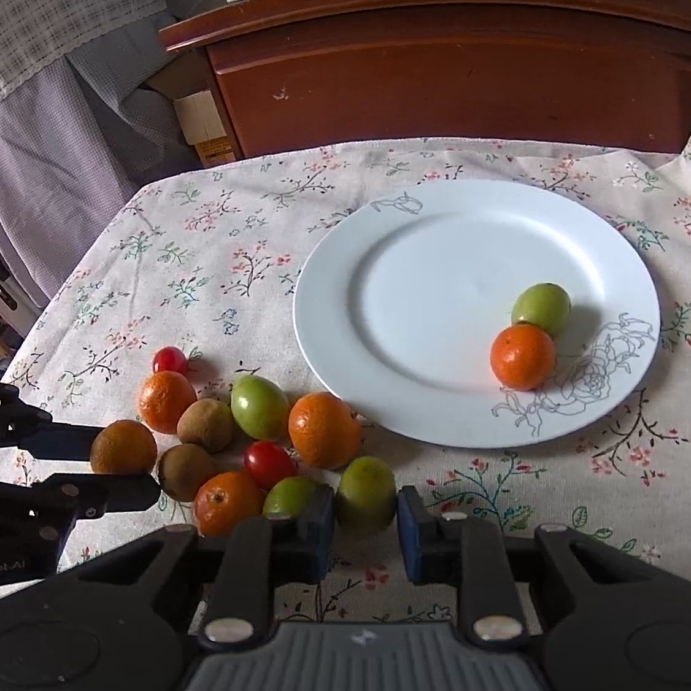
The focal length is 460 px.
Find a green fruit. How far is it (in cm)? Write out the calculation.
Position in the image: (261, 409)
Opposite edges: (255, 438), (263, 378)
Size in the image = √((263 - 255)² + (438 - 378)²) = 61 px
Real size ≈ 2.9 cm
Distance from the camera = focal length × real size / size in the image = 460 × 2.9 / 61 = 21.9 cm
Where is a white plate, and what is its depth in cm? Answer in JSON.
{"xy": [407, 290], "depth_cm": 25.5}
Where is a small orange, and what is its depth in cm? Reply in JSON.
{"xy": [523, 354], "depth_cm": 18.9}
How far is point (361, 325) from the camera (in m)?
0.243
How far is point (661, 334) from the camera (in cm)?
21.1
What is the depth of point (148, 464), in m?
0.192
